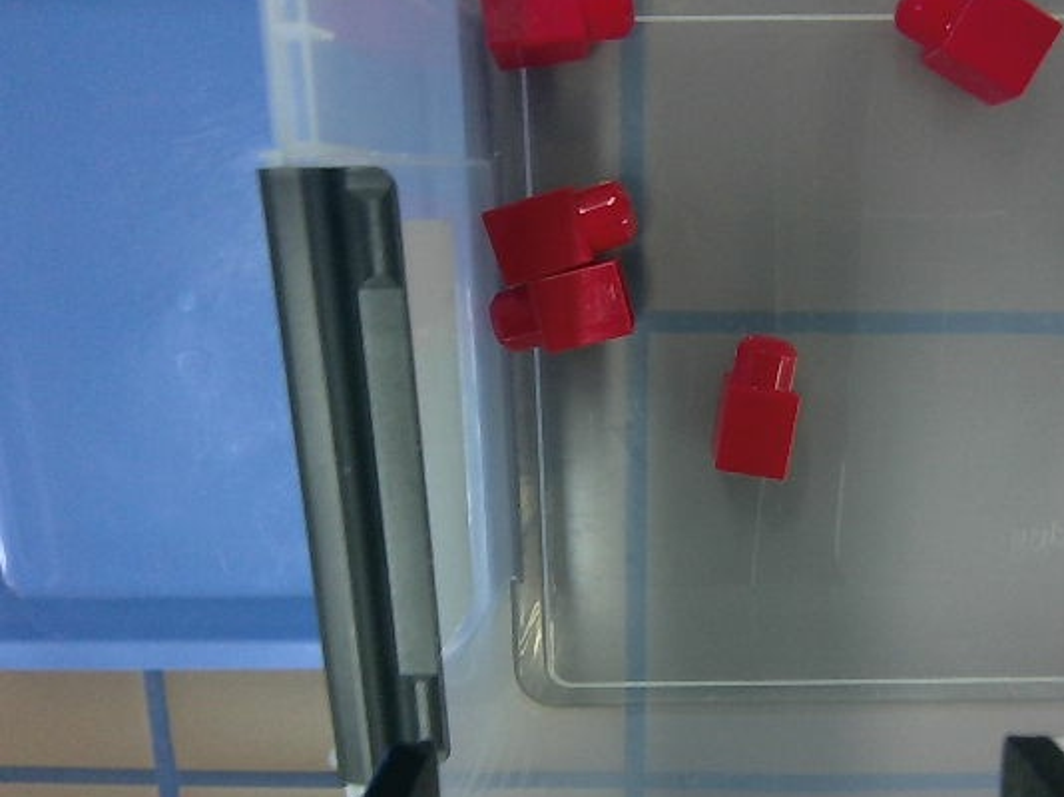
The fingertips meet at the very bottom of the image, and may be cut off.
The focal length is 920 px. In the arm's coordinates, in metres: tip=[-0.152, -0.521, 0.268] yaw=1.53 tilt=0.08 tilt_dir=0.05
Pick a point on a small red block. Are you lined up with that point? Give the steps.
Small red block: pixel (546, 10)
Spot straight below the gripper: (668, 437)
Error right in the picture ≈ -0.045 m
Error up in the picture ≈ 0.176 m
Picture right, in the arm's axes = (cos(yaw), sin(yaw)) = (cos(1.53), sin(1.53)) = (0.041, 0.999)
Picture up, in the arm's axes = (-sin(yaw), cos(yaw)) = (-0.999, 0.041)
Move = error right · picture right + error up · picture up = -0.045 · (0.041, 0.999) + 0.176 · (-0.999, 0.041) = (-0.178, -0.038) m
New position = tip + move = (-0.152, -0.521) + (-0.178, -0.038) = (-0.330, -0.559) m
Distance to move = √((-0.178)² + (-0.038)²) = 0.182 m
Lined up (within 0.02 m)? 0.182 ≥ 0.02, so no
